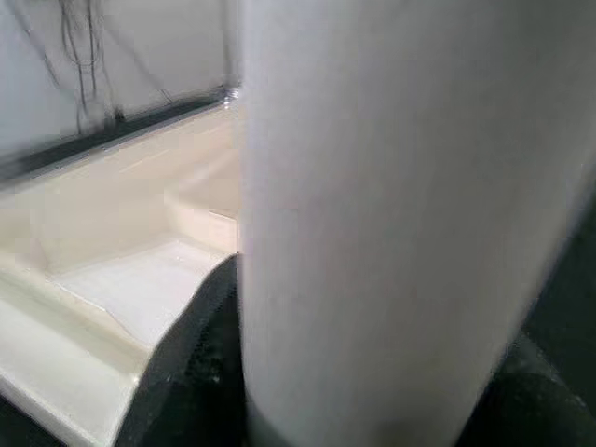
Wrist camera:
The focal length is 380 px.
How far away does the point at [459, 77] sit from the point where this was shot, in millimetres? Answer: 41 mm.
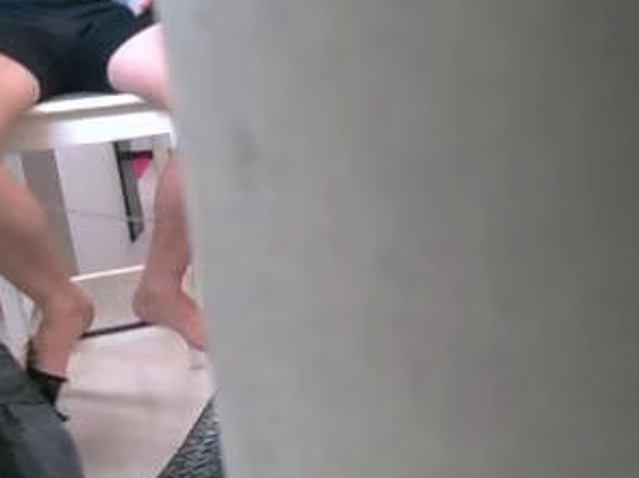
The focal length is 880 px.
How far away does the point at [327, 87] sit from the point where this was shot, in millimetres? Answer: 48 mm.
